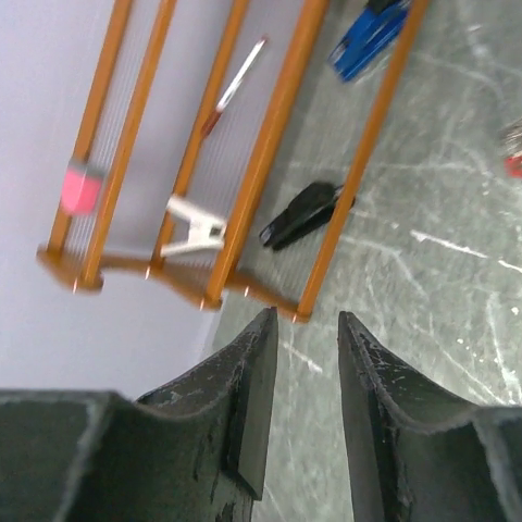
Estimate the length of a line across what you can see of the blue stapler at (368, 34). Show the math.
Real size ~ 5.6 cm
Endpoints: (352, 23), (385, 47)
Size in the image = sqrt((385 - 352)**2 + (47 - 23)**2) = 41 px
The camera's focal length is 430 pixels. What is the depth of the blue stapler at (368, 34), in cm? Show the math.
Distance from the camera = focal length * real size / size in the image = 430 * 5.6 / 41 = 58.7 cm
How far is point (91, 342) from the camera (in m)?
0.60
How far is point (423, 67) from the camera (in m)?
0.55
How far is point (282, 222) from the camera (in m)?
0.60
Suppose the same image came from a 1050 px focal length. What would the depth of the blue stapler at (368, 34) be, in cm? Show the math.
Distance from the camera = focal length * real size / size in the image = 1050 * 5.6 / 41 = 143.4 cm
